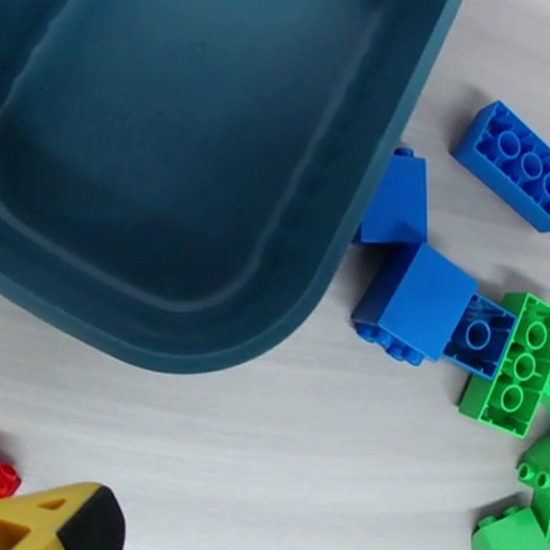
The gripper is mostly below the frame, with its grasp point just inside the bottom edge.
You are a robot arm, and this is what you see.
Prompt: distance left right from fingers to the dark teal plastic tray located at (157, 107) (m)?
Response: Left 0.072 metres

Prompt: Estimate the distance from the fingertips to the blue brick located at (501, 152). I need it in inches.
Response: 7.7 inches

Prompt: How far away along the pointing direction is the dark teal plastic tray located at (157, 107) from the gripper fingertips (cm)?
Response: 16.0 centimetres

